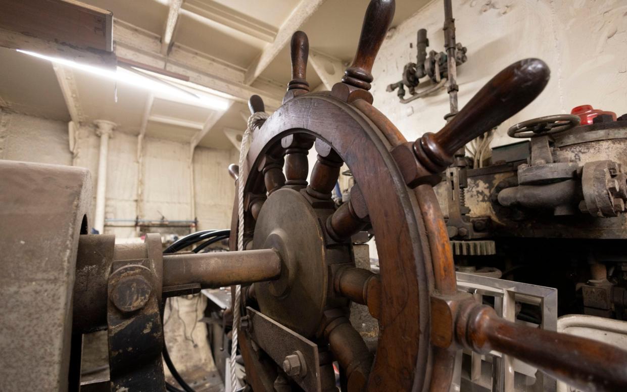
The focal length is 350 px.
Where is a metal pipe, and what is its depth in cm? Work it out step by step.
Location: (221, 267)
Edge pixels: (164, 272), (280, 264)
Size in the image = √((280 − 164)² + (272 − 264)²) = 116 px
Real size ≈ 23.9 cm
Distance from the camera = focal length × real size / size in the image = 350 × 23.9 / 116 = 72.1 cm
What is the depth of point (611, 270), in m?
1.12
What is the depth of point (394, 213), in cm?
56.9
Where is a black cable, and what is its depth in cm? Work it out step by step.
Location: (172, 364)
Edge pixels: (161, 301), (179, 391)
Size in the image = √((179 − 161)² + (391 − 301)²) = 92 px
Real size ≈ 32.8 cm
Distance from the camera = focal length × real size / size in the image = 350 × 32.8 / 92 = 124.8 cm
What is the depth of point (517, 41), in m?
1.53
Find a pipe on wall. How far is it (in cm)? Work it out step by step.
Location: (102, 171)
Edge pixels: (99, 233), (104, 119)
Size in the image = √((104 − 99)² + (233 − 119)²) = 114 px
Real size ≈ 106.4 cm
Distance from the camera = focal length × real size / size in the image = 350 × 106.4 / 114 = 326.7 cm
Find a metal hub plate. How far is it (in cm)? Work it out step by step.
Location: (298, 262)
Edge pixels: (285, 188), (300, 334)
Size in the image = √((300 − 285)² + (334 − 188)²) = 147 px
Real size ≈ 32.4 cm
Distance from the camera = focal length × real size / size in the image = 350 × 32.4 / 147 = 77.1 cm
